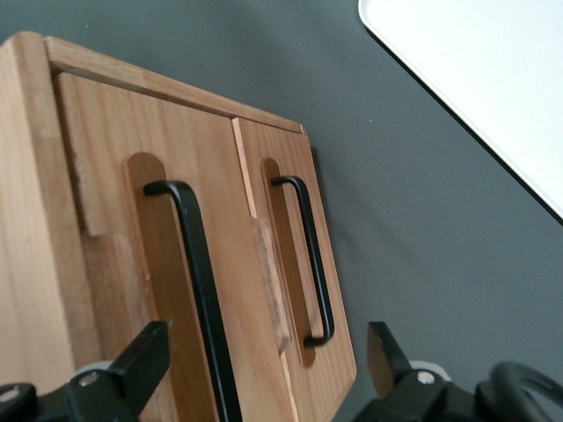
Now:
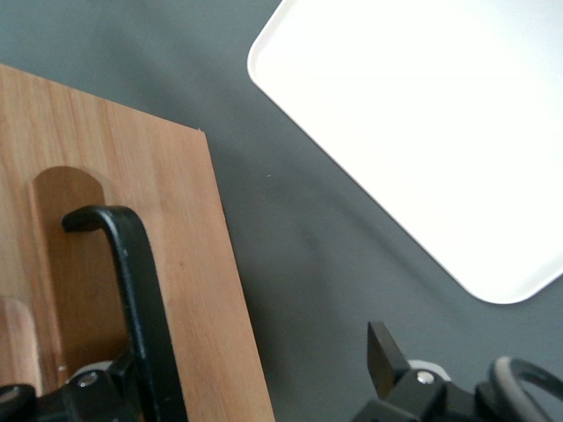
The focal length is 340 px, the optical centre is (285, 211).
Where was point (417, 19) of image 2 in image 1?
out of view
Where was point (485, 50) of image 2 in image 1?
out of view
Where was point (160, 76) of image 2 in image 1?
[257, 14]
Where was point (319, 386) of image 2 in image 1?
[410, 321]
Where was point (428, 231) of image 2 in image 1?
[547, 179]
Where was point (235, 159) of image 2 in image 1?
[338, 102]
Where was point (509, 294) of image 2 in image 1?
out of view
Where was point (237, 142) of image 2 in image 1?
[341, 85]
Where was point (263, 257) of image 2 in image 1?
[362, 199]
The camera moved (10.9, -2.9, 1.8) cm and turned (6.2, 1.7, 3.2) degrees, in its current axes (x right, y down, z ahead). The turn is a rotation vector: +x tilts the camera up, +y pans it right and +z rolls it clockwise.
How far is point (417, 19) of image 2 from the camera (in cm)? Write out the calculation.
Match in image 1: out of view, so can't triangulate
Estimated depth ≈ 32.2 cm
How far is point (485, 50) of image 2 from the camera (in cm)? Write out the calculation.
Match in image 1: out of view, so can't triangulate
Estimated depth ≈ 29.7 cm
